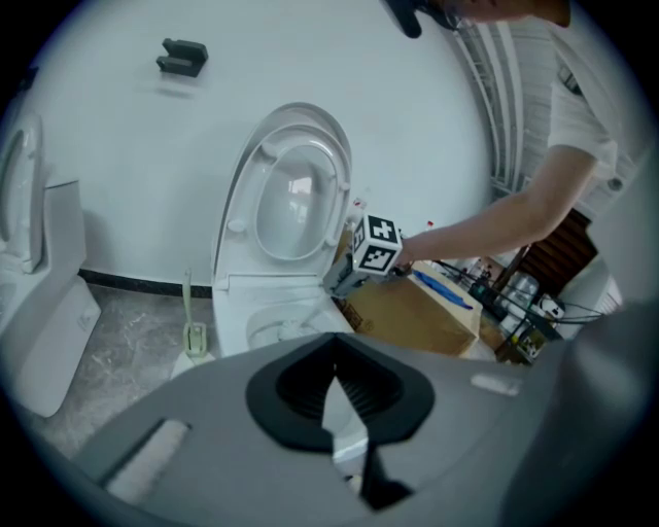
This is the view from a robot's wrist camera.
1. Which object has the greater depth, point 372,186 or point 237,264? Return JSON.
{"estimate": "point 372,186"}
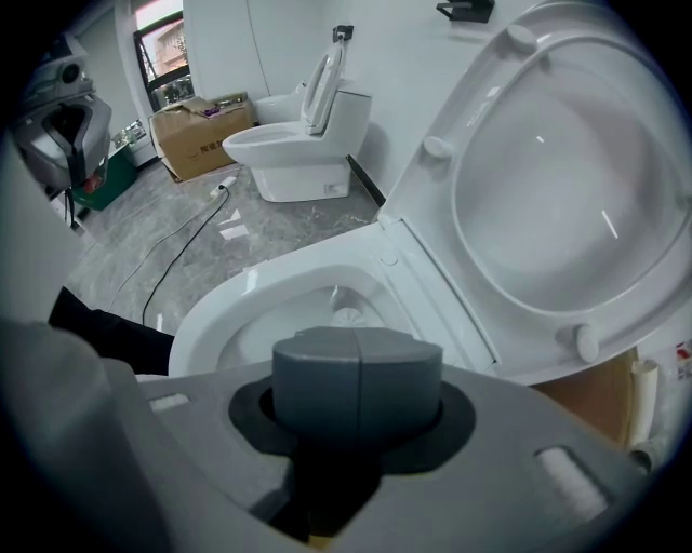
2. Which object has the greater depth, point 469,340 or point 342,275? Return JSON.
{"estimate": "point 342,275"}
